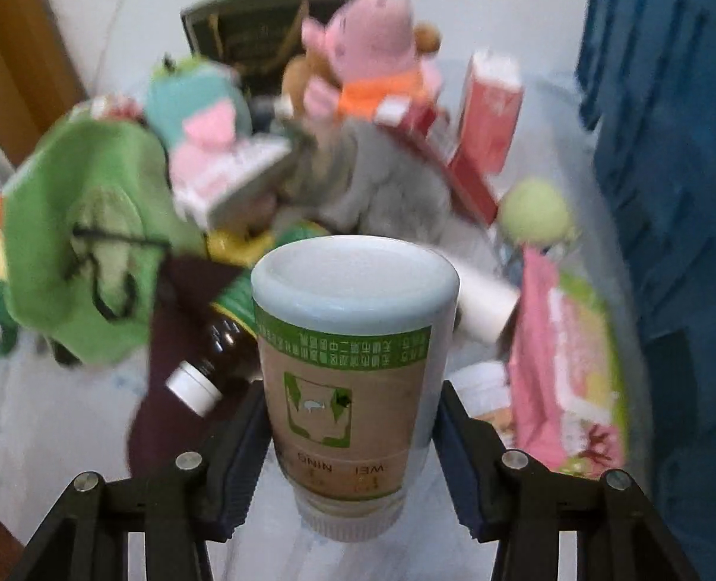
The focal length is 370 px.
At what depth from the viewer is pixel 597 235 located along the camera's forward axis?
0.33 m

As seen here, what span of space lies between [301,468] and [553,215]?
0.29 metres

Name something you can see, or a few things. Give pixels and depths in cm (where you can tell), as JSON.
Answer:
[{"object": "light green ball", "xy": [535, 212], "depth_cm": 28.6}, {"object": "red carton", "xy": [487, 114], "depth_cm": 33.1}, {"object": "white bottle", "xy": [354, 363], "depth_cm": 7.8}, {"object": "green cloth bag", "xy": [86, 239], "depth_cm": 22.8}, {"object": "pink pig plush", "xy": [371, 49], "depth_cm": 25.8}, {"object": "brown glass bottle", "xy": [217, 357]}]

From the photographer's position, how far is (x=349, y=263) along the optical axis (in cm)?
9.4

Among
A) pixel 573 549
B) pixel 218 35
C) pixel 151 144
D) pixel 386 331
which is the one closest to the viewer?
pixel 386 331

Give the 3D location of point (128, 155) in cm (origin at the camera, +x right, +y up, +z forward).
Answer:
(-18.2, 10.8, 23.4)

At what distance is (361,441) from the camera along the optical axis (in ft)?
0.29

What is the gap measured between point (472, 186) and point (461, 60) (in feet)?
1.50

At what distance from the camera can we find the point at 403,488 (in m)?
0.11

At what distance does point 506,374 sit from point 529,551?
0.605ft

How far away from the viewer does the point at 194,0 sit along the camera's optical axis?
505 millimetres

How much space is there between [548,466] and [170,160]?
353 millimetres

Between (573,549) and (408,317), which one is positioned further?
(573,549)

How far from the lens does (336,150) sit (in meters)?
0.26

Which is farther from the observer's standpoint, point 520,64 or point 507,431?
point 520,64

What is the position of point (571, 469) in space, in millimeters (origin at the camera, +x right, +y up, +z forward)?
(129, -109, 174)

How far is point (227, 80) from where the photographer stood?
295 millimetres

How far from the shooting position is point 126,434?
0.793 ft
